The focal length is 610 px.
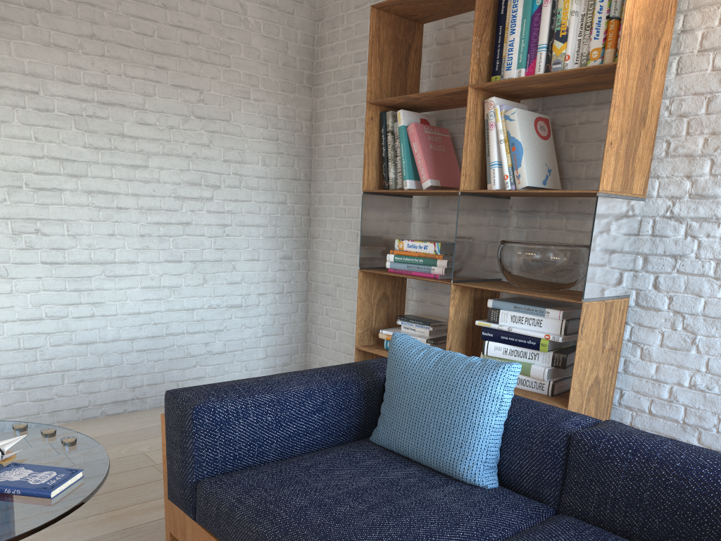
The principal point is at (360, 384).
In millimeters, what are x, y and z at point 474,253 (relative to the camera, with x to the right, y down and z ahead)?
(532, -612, 2854)

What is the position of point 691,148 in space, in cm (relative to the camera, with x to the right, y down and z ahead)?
(127, -90, 235)

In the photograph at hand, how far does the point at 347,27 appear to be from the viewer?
145 inches

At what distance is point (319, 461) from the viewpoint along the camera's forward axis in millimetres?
2021

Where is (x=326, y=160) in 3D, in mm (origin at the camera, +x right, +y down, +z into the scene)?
(-223, -1465, 4004)

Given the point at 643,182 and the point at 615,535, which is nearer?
the point at 615,535

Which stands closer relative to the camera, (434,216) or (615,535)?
(615,535)

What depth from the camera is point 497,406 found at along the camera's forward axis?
73.0 inches

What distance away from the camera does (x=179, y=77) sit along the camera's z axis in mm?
3425

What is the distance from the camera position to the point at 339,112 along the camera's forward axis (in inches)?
151

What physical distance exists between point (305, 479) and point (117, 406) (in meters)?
2.17

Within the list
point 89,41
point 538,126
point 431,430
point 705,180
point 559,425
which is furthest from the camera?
point 89,41

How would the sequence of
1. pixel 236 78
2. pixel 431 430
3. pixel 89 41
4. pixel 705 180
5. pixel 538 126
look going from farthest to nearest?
pixel 236 78
pixel 89 41
pixel 538 126
pixel 705 180
pixel 431 430

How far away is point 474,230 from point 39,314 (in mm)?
2279

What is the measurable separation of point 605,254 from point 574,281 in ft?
0.74

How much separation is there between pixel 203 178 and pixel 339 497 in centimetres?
259

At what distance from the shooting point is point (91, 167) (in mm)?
3239

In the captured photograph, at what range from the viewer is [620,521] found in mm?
1678

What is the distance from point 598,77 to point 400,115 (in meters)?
1.00

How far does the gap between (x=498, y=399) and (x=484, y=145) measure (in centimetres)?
141

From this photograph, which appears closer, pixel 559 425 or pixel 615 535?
pixel 615 535

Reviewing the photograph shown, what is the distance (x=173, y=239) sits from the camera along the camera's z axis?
142 inches

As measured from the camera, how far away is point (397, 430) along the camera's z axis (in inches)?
81.7
